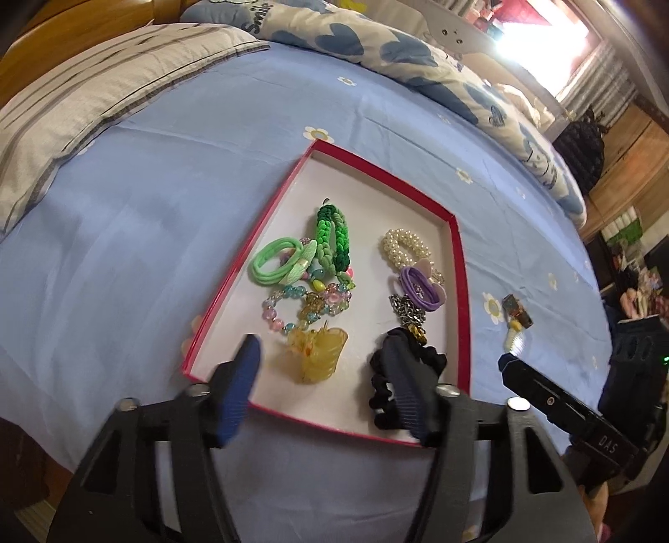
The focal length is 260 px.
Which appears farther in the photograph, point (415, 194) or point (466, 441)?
point (415, 194)

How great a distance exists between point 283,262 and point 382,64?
782mm

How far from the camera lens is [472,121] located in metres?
0.659

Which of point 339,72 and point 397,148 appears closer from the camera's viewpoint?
point 397,148

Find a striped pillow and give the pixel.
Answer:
(84,105)

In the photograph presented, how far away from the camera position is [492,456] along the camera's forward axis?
5.5 cm

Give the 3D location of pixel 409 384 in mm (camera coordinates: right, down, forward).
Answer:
(30, 38, 81)

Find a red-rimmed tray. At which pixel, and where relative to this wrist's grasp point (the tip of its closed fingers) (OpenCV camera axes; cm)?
(460,267), offset (15.8, -4.3, 13.7)

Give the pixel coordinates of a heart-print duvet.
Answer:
[397,54]

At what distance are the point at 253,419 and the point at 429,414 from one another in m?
0.120

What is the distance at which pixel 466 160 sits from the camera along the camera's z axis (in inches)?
19.68

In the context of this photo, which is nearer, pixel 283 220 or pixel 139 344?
pixel 139 344

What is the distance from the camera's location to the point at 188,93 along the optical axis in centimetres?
29.1

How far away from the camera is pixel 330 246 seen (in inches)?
8.76

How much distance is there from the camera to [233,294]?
0.591ft

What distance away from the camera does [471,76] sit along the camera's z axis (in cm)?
67.1

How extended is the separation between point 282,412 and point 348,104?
1.648ft

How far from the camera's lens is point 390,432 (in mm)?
166

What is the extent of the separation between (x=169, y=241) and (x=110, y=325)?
0.083 m

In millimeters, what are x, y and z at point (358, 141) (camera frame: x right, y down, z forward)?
(55, -206, 358)
